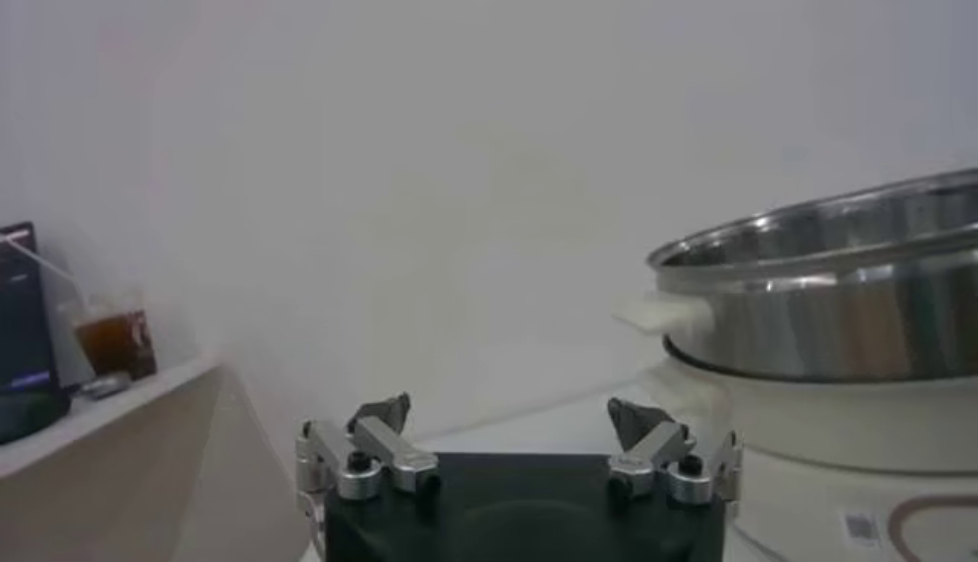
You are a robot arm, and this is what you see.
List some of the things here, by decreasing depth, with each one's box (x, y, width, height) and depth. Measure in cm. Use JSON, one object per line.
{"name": "black monitor", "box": [0, 223, 60, 171], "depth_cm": 70.5}
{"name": "plastic cup", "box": [64, 290, 93, 90], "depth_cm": 65.7}
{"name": "white electric cooker", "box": [619, 170, 359, 392], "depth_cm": 27.2}
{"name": "stainless steel steamer pot", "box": [622, 170, 356, 212], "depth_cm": 25.6}

